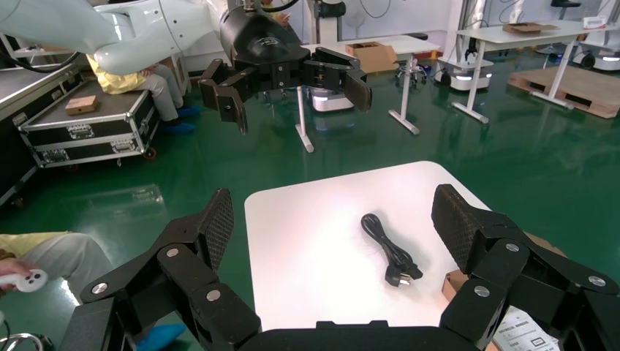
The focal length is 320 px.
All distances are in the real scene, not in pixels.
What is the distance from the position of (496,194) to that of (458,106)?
4.475 feet

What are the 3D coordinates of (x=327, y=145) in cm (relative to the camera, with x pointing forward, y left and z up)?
(263.2, -13.0, 27.9)

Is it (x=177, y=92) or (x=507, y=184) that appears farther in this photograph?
(x=177, y=92)

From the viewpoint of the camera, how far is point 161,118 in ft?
9.545

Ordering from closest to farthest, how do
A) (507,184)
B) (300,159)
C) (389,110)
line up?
(507,184)
(300,159)
(389,110)

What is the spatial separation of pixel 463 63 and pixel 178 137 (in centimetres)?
290.4

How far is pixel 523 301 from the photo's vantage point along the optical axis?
0.099m

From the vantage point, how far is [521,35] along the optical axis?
251.8 centimetres

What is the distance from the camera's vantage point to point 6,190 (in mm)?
1948

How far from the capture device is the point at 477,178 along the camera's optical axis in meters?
2.063

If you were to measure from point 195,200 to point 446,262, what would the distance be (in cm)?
178.6

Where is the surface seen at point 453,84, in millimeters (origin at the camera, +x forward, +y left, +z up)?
(3348, -1494, 998)

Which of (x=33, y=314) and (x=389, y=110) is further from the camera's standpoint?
(x=389, y=110)

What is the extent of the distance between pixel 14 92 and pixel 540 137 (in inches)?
151.42

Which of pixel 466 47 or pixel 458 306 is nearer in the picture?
pixel 458 306

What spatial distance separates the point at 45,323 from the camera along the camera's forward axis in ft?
4.501

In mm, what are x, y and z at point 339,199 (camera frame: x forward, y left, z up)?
(839, -72, -55)

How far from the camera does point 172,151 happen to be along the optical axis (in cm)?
269.0

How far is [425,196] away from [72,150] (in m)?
2.439

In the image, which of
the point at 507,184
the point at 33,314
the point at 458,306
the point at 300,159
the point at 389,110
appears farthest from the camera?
the point at 389,110

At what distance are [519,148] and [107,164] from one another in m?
3.191

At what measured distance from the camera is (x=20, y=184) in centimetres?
205.5

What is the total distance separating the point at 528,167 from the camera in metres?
2.153
